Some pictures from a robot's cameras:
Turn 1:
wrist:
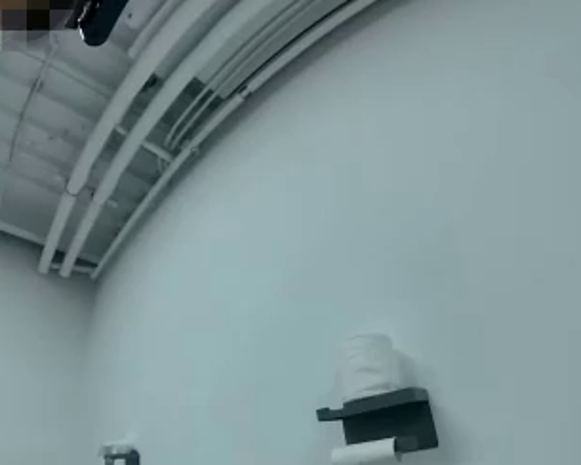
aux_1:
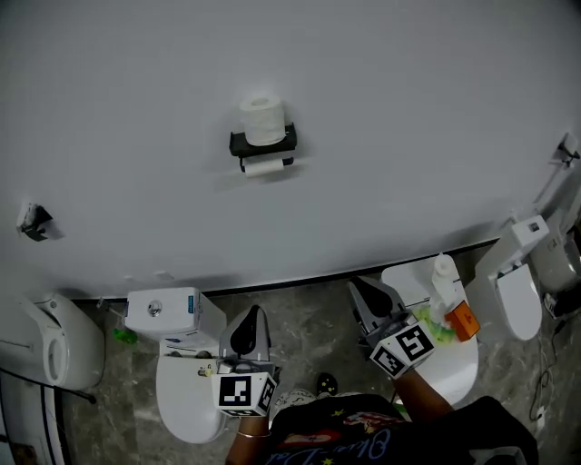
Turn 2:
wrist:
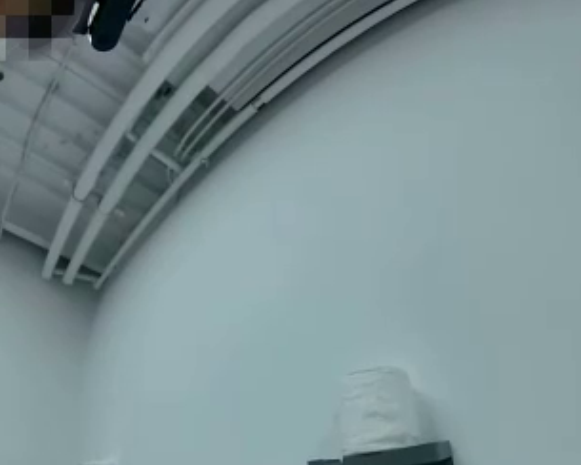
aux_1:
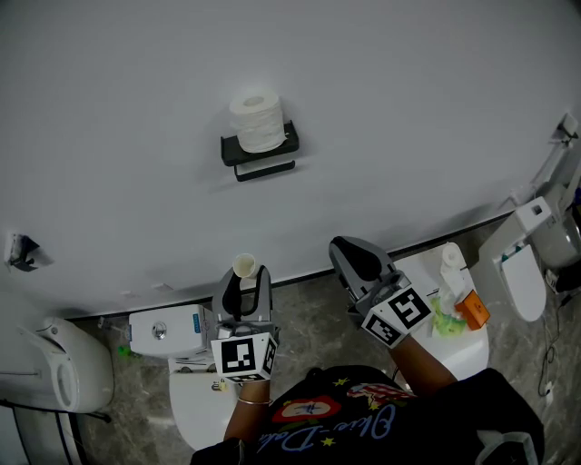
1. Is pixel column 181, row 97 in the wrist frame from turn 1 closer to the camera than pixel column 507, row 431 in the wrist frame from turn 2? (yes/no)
No
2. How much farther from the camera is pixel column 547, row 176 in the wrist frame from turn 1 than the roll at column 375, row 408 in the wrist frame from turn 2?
0.17 metres
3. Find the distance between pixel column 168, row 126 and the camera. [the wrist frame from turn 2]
Around 1.38 metres
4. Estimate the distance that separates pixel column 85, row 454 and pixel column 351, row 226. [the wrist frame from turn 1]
Around 2.10 metres
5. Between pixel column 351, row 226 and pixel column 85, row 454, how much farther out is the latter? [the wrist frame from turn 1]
Around 0.58 metres
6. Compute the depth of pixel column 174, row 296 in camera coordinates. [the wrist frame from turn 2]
Around 1.03 metres
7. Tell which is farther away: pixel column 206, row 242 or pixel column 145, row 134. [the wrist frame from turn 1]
Pixel column 145, row 134
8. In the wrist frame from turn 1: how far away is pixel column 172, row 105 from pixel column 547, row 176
Around 1.76 metres
